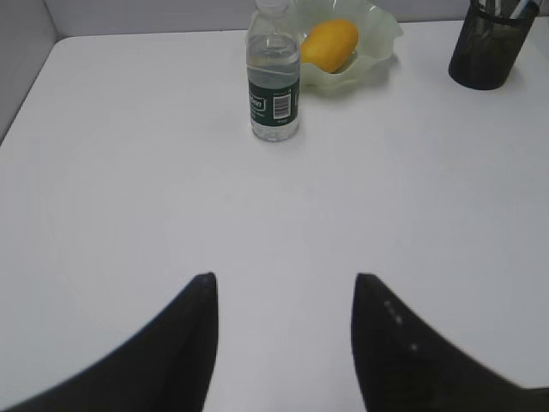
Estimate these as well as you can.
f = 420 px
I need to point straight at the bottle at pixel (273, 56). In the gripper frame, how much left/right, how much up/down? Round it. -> left by 0.01 m and up by 0.05 m
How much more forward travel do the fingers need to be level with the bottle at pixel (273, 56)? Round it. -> 0.35 m
